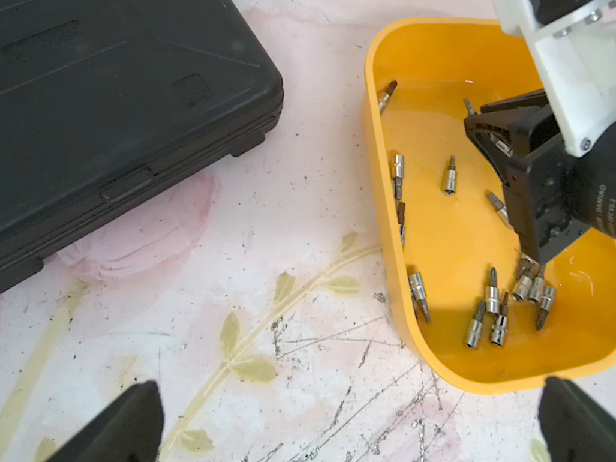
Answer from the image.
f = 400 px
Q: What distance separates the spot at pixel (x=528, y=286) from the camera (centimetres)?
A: 30.4cm
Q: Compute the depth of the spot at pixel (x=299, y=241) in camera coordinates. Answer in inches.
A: 12.0in
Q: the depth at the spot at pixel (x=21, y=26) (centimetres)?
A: 24.9cm
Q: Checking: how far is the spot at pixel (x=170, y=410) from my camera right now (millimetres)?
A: 276mm
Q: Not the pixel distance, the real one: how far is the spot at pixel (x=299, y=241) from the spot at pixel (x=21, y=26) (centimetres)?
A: 21.3cm
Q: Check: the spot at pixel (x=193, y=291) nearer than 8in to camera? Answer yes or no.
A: No
